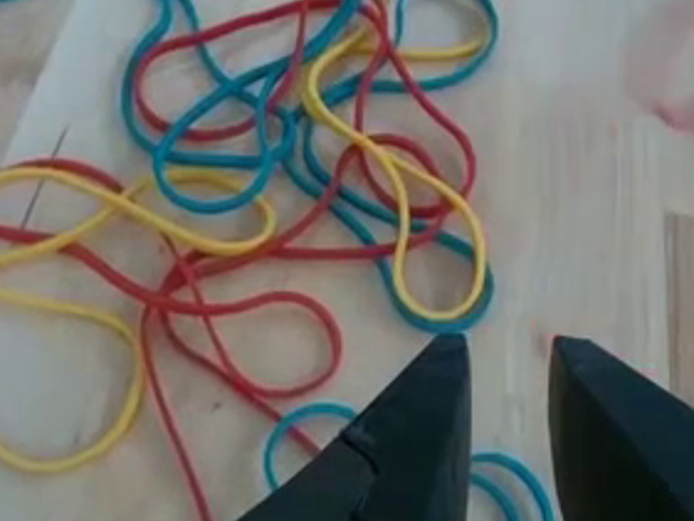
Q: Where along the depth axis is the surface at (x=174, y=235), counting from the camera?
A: Looks like 203 millimeters.
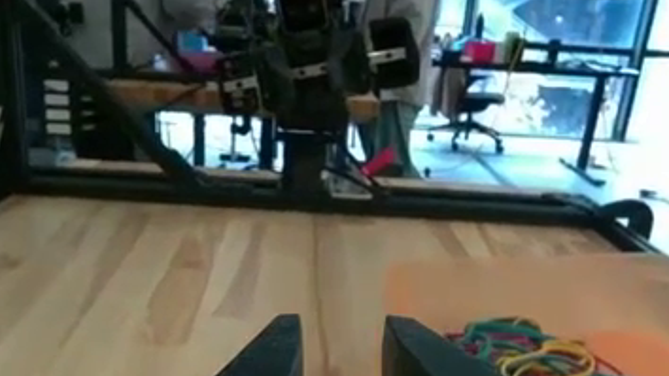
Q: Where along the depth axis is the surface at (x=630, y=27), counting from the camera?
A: Looks like 4433 millimeters.
